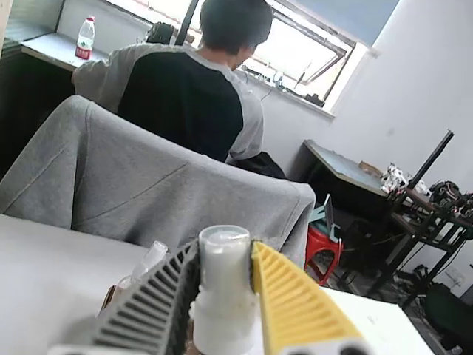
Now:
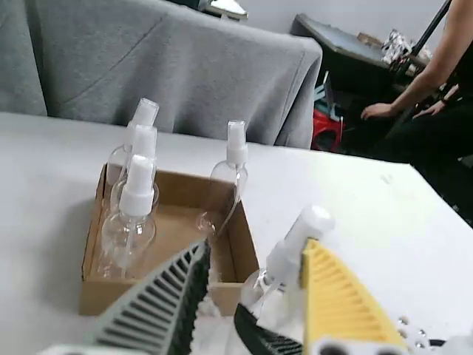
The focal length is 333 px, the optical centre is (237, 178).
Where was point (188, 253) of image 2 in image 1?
on the gripper
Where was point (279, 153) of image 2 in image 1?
hidden
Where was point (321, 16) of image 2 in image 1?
[326, 144]
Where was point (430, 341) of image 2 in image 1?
out of view
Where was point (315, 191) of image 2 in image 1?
hidden
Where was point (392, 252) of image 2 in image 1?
out of view
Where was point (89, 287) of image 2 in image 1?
out of view
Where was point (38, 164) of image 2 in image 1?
[53, 276]
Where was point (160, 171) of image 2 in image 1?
hidden
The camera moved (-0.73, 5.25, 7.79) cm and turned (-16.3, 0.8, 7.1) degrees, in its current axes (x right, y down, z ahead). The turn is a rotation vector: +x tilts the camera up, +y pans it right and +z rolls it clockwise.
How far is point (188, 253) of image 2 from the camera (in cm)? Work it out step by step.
In image 1: it moves with the camera, so can't triangulate
Estimated depth ≈ 11.0 cm
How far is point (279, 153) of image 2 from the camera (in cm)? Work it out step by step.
In image 1: hidden, so can't triangulate
Estimated depth ≈ 66.4 cm
